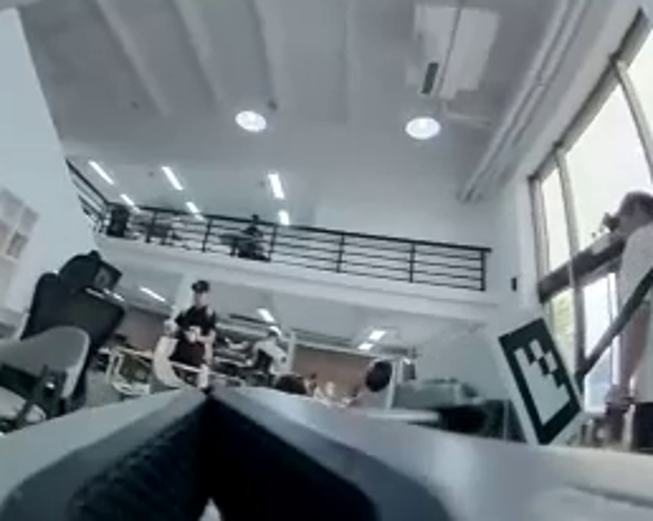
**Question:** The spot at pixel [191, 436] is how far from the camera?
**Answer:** 9.6 cm

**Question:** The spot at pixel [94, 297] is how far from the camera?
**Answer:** 164.5 cm

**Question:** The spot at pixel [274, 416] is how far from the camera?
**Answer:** 9.4 cm

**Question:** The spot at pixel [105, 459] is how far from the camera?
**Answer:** 6.5 cm

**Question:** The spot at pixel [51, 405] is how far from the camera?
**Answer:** 115.6 cm

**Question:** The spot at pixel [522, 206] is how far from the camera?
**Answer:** 582.5 cm

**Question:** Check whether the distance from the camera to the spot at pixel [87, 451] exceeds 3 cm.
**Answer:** Yes

